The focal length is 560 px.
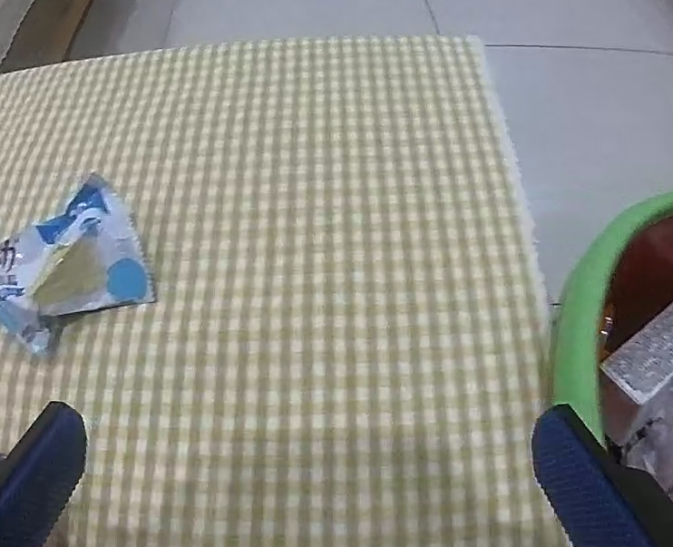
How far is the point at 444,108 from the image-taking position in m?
0.34

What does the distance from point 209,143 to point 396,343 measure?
0.551ft

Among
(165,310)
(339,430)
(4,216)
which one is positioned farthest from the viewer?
(4,216)

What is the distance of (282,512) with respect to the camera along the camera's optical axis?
0.723 ft

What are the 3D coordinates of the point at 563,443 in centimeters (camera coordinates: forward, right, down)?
(10.0, 4.5, 3.3)

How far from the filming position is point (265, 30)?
3.644 feet

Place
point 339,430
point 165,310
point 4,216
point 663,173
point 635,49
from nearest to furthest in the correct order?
point 339,430 < point 165,310 < point 4,216 < point 663,173 < point 635,49

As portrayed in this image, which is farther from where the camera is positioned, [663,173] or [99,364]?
[663,173]

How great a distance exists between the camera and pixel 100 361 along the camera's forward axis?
25.6 cm

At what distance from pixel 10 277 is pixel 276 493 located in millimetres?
167

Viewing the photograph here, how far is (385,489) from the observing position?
0.23 m

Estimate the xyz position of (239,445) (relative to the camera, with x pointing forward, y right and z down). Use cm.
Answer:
(23.6, -4.2, 7.6)

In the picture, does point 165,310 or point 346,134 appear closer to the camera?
point 165,310

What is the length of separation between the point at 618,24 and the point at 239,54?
113.9cm

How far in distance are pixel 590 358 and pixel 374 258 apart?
0.392 feet

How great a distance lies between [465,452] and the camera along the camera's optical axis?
23.1 cm

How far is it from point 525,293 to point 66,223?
238 millimetres

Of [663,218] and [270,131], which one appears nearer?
[663,218]

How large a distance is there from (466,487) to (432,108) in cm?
22.6

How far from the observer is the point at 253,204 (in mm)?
303

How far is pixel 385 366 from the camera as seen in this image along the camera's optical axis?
0.830 feet

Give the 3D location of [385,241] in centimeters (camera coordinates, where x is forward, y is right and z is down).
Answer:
(28.8, 2.6, -1.6)

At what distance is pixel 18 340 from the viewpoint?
0.856 ft
